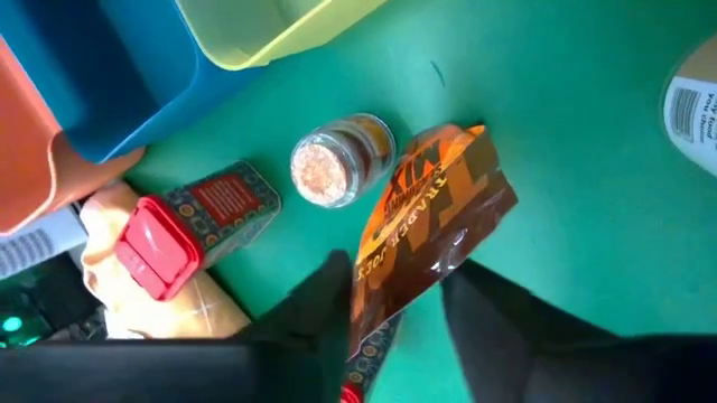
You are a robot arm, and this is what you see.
> Find the true width of the small shaker. A rough figure will do.
4 centimetres.
> Using depth, how far is the taco mix packet near [436, 218] from the blue tray near [112, 91]? A rough figure will do.
27 centimetres.
> From where the camera stands, is the blue tray or the magenta tin closer?
The magenta tin.
